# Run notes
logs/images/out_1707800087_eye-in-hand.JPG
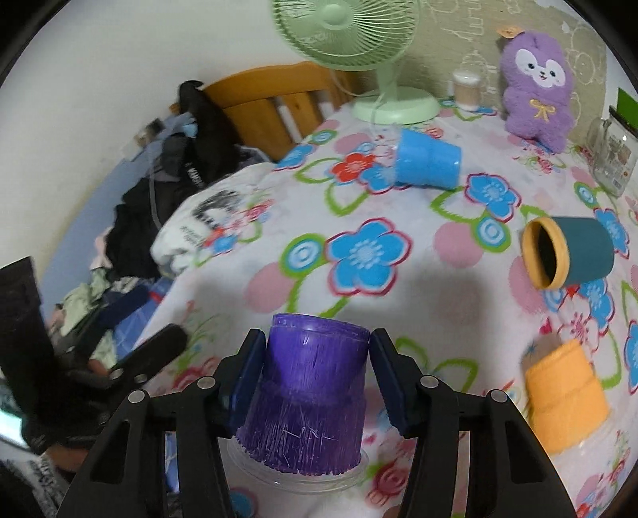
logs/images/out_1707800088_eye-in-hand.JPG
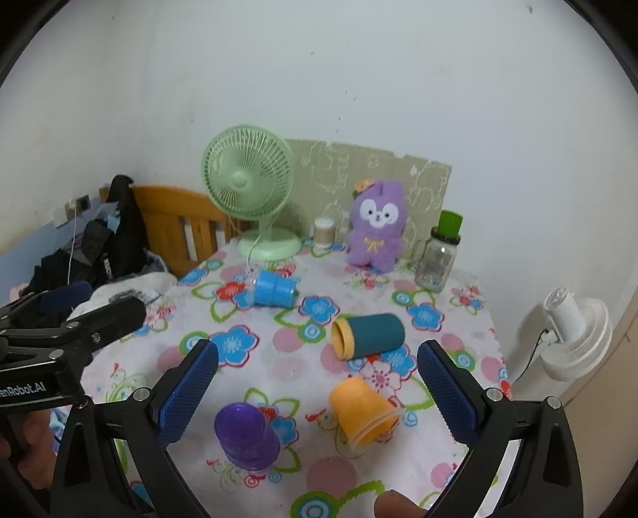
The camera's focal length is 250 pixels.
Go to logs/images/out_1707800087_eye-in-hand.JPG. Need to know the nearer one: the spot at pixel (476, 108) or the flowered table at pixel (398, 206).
The flowered table at pixel (398, 206)
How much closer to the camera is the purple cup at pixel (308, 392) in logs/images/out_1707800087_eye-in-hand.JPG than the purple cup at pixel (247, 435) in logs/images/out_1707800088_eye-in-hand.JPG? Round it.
10 centimetres
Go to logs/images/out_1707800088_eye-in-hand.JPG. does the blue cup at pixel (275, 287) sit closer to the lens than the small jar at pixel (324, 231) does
Yep
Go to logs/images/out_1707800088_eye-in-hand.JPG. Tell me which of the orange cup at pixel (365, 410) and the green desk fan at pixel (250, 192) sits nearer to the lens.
The orange cup
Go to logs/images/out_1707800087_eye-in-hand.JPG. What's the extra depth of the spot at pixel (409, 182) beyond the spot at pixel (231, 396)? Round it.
About 18 centimetres
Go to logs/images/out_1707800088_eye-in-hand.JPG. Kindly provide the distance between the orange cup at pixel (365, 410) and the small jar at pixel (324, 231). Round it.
About 50 centimetres
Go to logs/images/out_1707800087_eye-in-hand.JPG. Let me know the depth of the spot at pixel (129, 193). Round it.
About 84 centimetres
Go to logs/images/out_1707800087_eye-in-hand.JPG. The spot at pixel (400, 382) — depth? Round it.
About 7 centimetres
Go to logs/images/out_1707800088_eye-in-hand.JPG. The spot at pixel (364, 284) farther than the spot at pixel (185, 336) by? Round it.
About 17 centimetres
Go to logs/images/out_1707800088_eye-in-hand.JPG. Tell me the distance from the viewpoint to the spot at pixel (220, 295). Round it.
About 48 centimetres
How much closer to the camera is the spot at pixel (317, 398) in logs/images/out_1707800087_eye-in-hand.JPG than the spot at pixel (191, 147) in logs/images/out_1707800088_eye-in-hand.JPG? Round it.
59 centimetres
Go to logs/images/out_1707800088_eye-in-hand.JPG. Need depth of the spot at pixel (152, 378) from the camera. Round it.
About 29 centimetres
